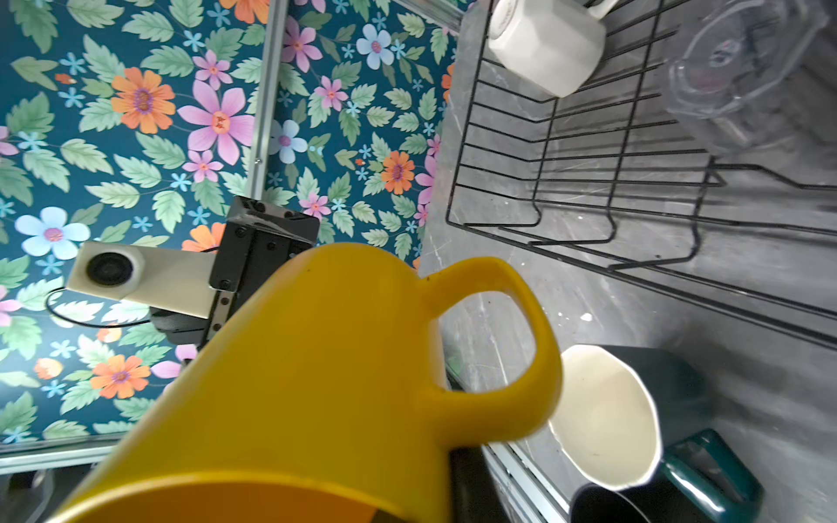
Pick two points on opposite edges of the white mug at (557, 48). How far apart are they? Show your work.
Physical span ≈ 12.4 cm
Edges: (490, 48), (603, 48)
Span in the image = 603 − 490 = 113 px
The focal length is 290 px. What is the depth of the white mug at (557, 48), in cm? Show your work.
Distance from the camera = focal length × physical span ÷ span in the image = 290 × 12.4 ÷ 113 = 31.8 cm
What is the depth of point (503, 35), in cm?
30.9
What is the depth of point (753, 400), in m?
0.213
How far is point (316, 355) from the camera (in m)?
0.068
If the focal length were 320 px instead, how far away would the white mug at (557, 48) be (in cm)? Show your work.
Distance from the camera = focal length × physical span ÷ span in the image = 320 × 12.4 ÷ 113 = 35.1 cm
